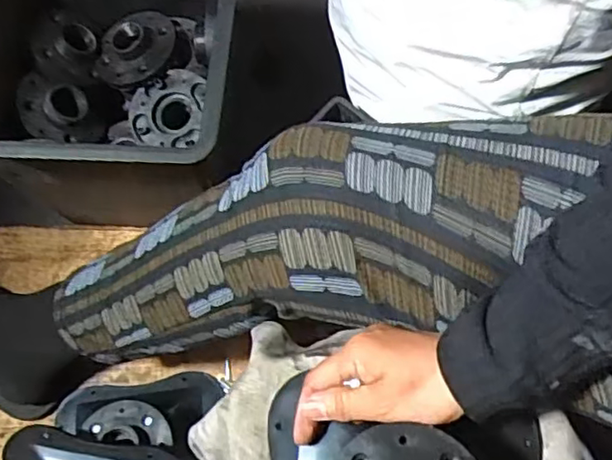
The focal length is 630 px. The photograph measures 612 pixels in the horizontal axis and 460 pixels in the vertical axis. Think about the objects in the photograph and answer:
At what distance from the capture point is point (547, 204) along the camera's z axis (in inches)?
15.37

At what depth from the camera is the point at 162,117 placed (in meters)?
0.69

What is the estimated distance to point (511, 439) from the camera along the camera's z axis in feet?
1.44

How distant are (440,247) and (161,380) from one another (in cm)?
43.9

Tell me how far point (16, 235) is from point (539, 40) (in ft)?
2.09

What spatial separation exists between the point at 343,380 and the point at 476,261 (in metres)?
0.11

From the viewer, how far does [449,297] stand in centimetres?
40.7

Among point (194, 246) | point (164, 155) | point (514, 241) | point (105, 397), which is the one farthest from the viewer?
point (105, 397)

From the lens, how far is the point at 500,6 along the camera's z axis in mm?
510

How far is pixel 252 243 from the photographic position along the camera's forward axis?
454mm

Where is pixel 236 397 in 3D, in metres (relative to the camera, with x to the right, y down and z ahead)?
(-0.051, 0.124, 0.463)

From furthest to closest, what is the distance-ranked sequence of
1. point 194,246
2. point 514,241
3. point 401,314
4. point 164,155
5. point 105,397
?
point 105,397, point 164,155, point 194,246, point 401,314, point 514,241

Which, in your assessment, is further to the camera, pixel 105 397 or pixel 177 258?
pixel 105 397

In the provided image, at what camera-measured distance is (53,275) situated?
0.76 meters

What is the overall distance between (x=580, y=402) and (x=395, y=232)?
0.17 metres

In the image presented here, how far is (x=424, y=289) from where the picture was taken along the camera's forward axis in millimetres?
414

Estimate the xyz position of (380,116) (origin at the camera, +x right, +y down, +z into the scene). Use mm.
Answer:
(83, -127, 702)

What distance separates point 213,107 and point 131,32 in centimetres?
21.9

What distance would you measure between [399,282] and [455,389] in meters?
0.08

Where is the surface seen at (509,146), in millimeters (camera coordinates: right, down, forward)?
(133, -55, 409)

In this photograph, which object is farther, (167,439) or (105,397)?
(105,397)

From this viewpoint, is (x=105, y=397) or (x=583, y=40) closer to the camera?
(x=583, y=40)

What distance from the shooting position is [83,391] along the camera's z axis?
0.72m
